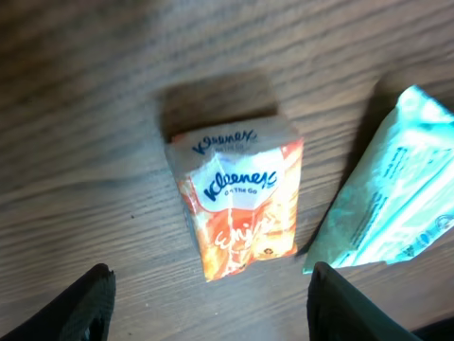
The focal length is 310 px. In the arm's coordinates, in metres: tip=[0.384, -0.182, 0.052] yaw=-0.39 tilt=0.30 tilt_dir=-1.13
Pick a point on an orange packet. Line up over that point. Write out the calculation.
Orange packet: at (235, 160)
Where the gripper would land: (185, 205)
Error right in the picture ≈ 0.019 m
Error up in the picture ≈ 0.020 m
Picture right, in the arm's axes = (cos(yaw), sin(yaw)) = (cos(-0.39), sin(-0.39)) = (0.925, -0.380)
Picture up, in the arm's axes = (-sin(yaw), cos(yaw)) = (0.380, 0.925)
Move = error right × picture right + error up × picture up = 0.019 × (0.925, -0.380) + 0.020 × (0.380, 0.925) = (0.025, 0.011) m
Goal = tip + move = (0.384, -0.182) + (0.025, 0.011) = (0.409, -0.171) m
Distance to move = √(0.025² + 0.011²) = 0.027 m
Lined up before moving (within 0.02 m)? 0.027 ≥ 0.02, so no
